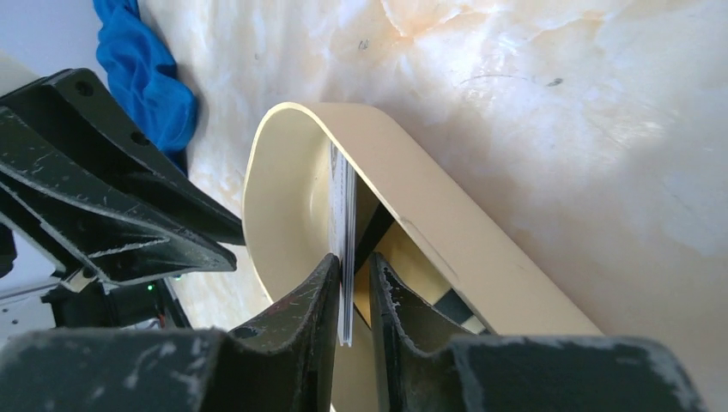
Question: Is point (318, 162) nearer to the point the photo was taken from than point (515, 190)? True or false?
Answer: false

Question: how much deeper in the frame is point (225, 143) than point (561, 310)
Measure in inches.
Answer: ~7.3 inches

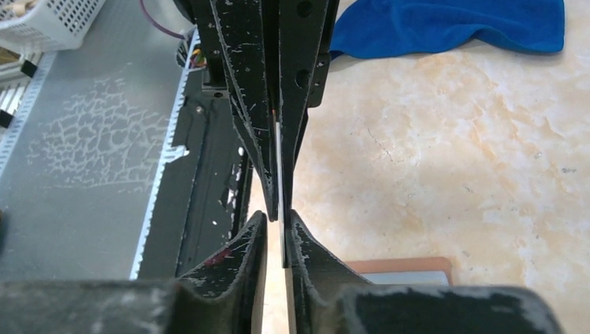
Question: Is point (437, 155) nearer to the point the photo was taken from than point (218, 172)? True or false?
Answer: true

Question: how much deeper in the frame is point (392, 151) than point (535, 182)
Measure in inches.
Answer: ~2.2 inches

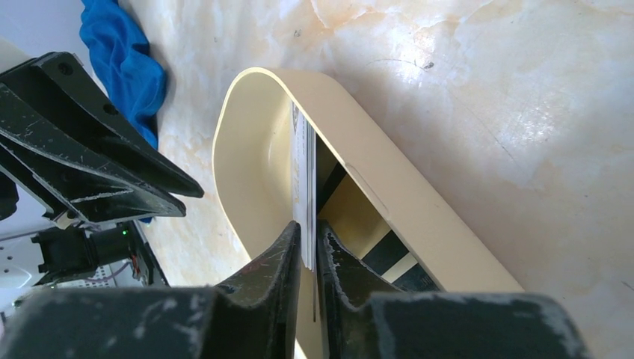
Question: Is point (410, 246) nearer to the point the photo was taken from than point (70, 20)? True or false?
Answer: true

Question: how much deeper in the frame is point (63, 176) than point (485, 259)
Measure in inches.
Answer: ~3.6 inches

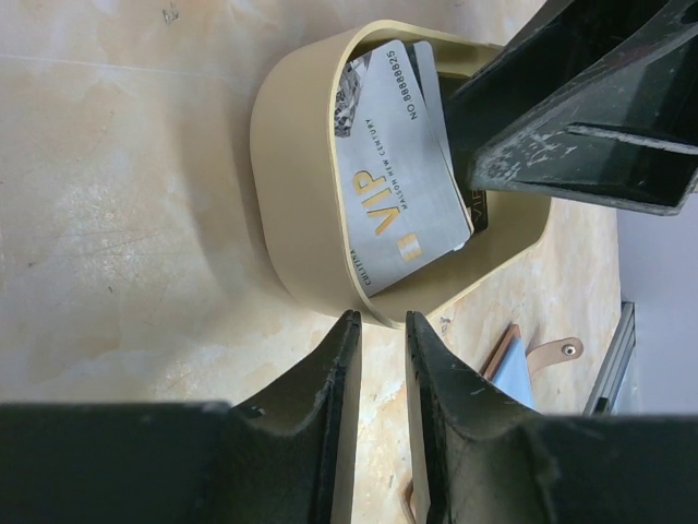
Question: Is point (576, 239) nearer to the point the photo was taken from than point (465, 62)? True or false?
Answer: false

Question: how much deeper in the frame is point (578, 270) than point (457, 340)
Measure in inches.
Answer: ~7.6 inches

